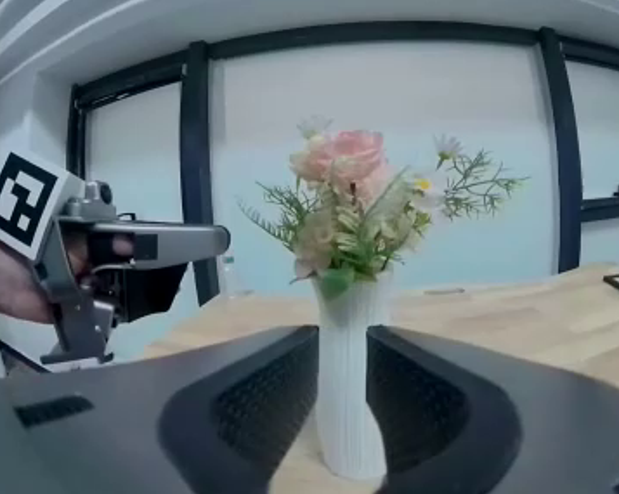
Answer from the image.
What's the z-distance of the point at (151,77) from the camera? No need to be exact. 103 centimeters
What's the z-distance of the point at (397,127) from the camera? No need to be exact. 98 centimeters
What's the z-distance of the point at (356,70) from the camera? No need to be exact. 95 centimeters
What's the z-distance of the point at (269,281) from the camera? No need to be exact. 121 centimeters
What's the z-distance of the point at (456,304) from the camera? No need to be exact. 63 centimeters
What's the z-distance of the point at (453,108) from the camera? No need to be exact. 92 centimeters
